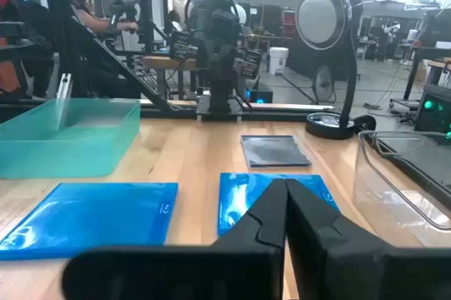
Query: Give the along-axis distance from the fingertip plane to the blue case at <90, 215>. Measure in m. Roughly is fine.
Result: 0.19
